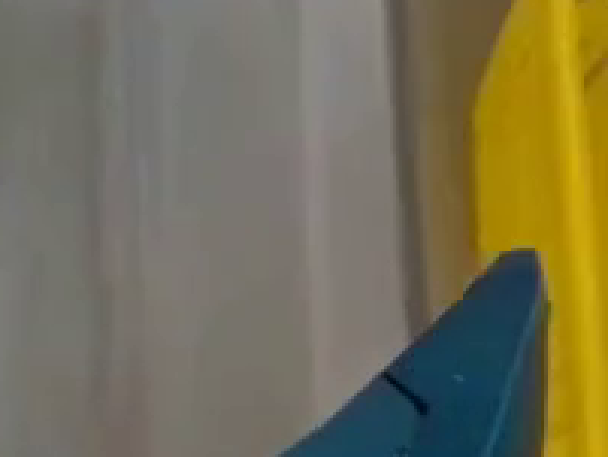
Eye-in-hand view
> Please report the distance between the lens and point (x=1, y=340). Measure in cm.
30.5
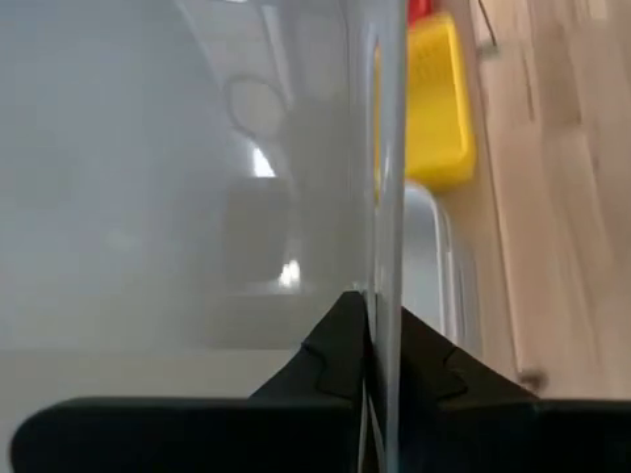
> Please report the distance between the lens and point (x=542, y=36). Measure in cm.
49.8
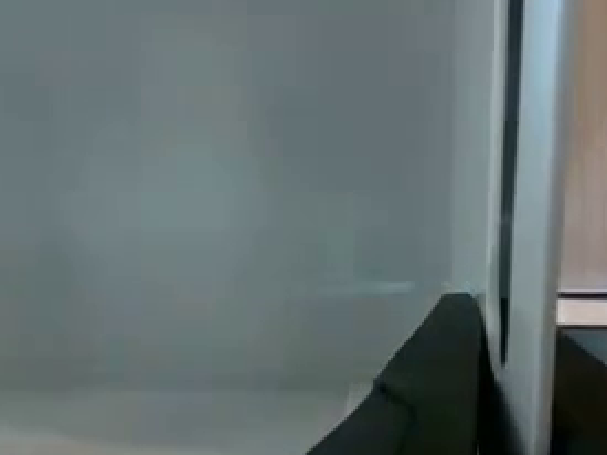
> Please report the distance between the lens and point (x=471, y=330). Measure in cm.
8.9
